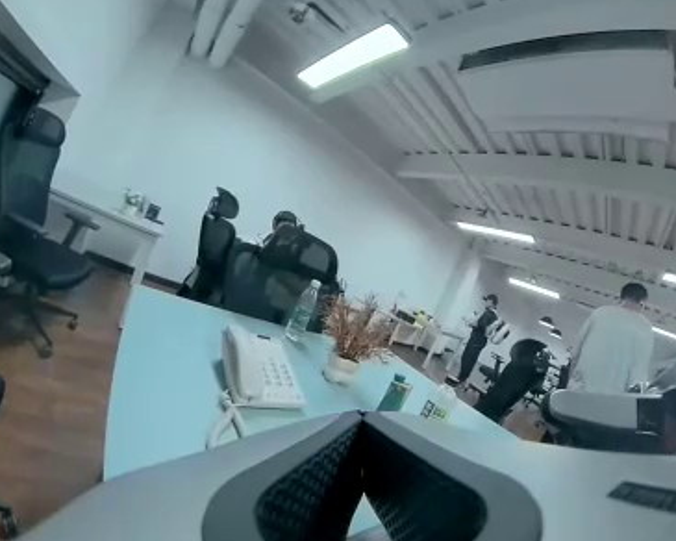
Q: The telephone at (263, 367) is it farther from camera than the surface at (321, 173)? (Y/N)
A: N
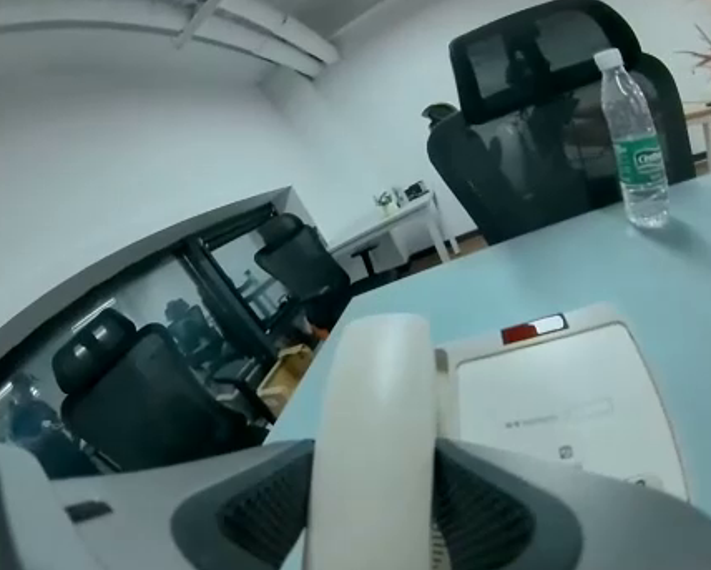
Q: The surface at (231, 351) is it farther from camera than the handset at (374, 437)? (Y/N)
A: Y
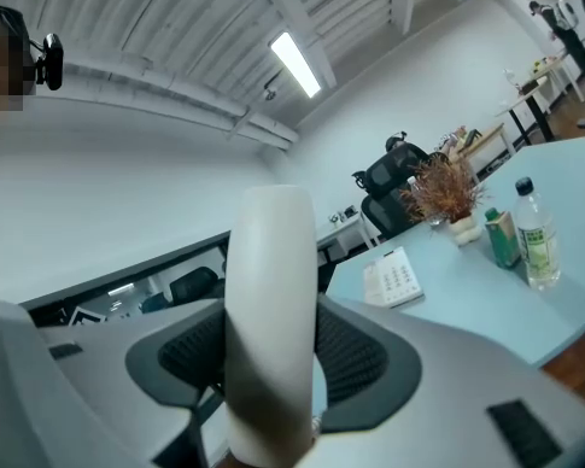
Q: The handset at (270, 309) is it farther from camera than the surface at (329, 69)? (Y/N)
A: N
